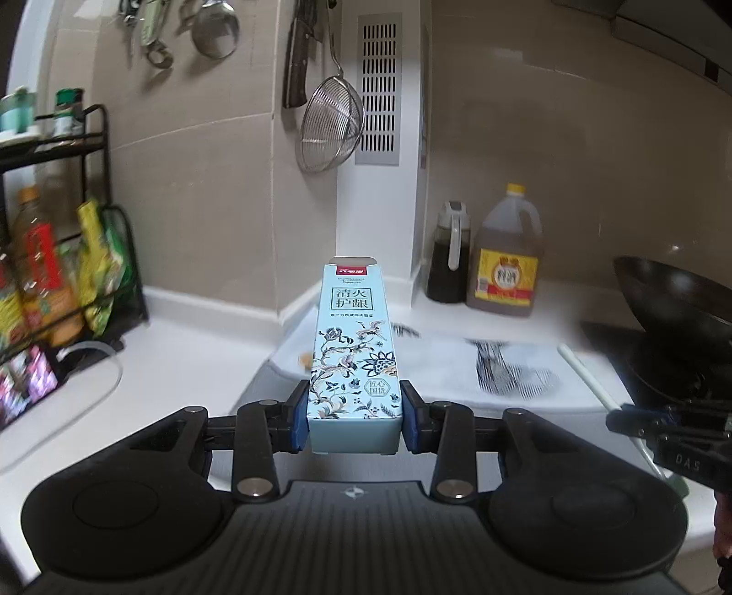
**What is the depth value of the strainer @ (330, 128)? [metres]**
That's 0.456 metres.

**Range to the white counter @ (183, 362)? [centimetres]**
47.0 centimetres.

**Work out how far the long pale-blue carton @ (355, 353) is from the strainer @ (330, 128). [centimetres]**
Around 41.4 centimetres.

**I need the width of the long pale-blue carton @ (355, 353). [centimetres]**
roughly 3.8 centimetres

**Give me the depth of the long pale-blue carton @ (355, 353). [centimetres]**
Looks like 15.7 centimetres.

